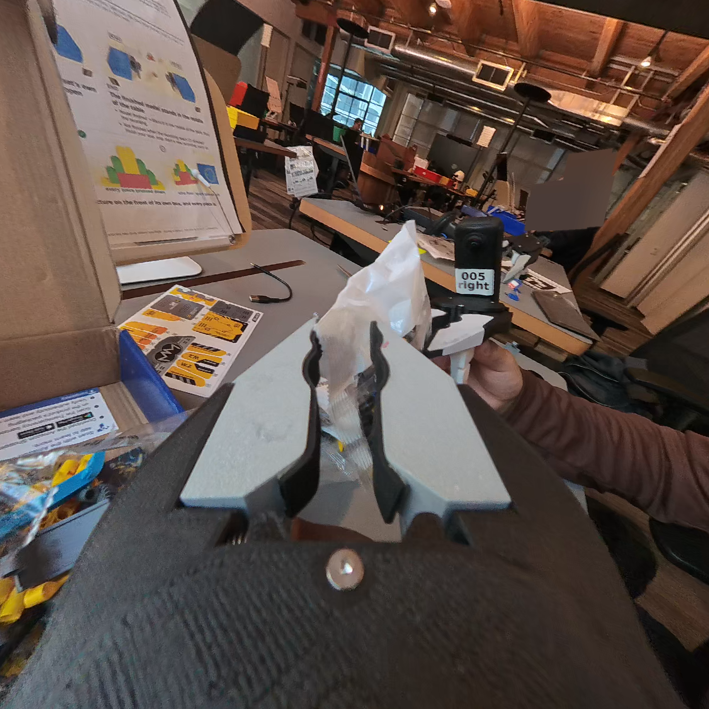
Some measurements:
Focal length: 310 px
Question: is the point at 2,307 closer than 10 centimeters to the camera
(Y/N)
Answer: N

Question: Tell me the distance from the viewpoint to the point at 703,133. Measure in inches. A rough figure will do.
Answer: 103 inches

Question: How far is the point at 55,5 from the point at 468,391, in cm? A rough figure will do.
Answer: 48 centimeters

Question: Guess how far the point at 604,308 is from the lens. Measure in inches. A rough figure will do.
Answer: 199 inches

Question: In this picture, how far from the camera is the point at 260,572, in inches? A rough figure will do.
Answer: 2 inches

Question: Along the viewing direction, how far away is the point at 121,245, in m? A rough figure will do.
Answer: 0.32 meters

